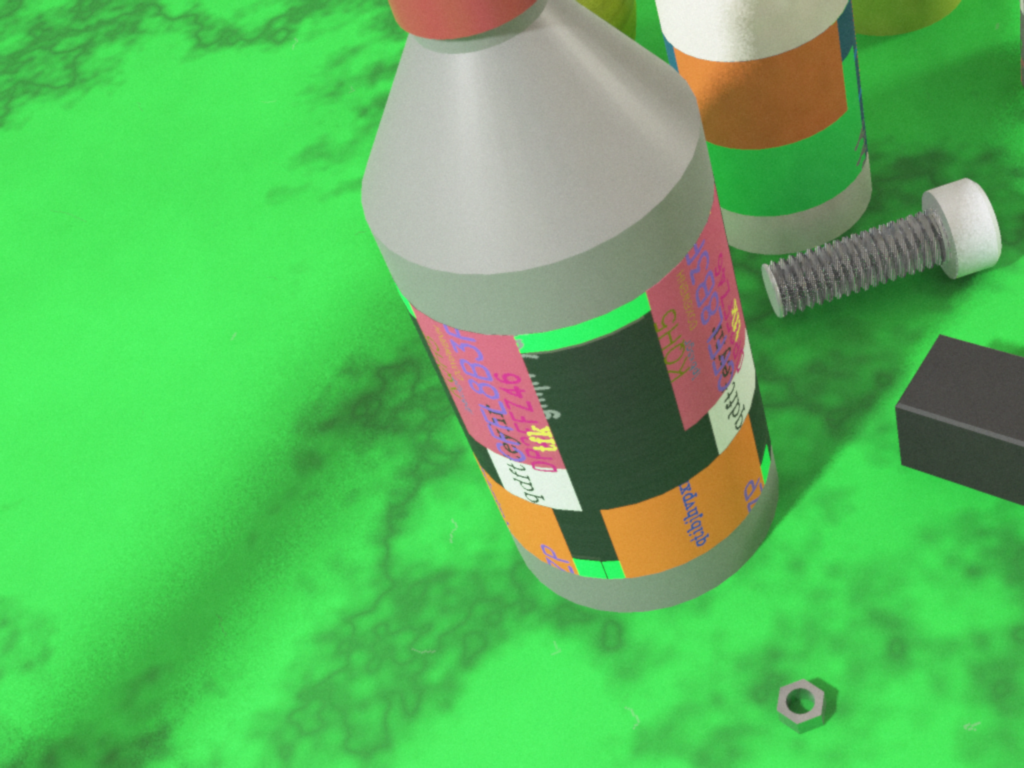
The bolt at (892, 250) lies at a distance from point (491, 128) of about 16.2 cm.
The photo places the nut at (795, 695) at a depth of 31.3 cm.
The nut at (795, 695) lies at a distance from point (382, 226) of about 13.9 cm.
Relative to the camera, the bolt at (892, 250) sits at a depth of 37.5 cm.
